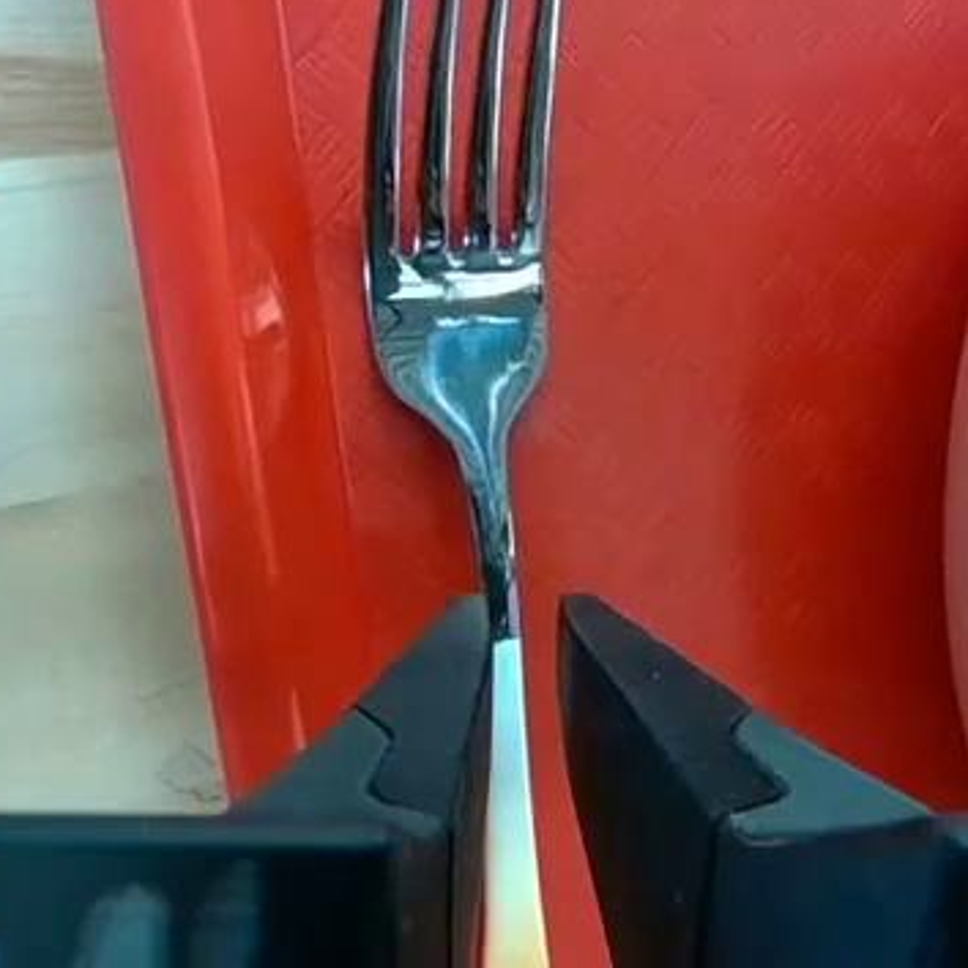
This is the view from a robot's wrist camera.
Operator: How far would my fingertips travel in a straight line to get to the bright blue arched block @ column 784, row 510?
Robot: I don't see any bright blue arched block in this image.
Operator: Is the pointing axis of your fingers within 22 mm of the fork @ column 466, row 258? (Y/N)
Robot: N
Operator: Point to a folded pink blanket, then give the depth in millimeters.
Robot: I don't see a folded pink blanket.
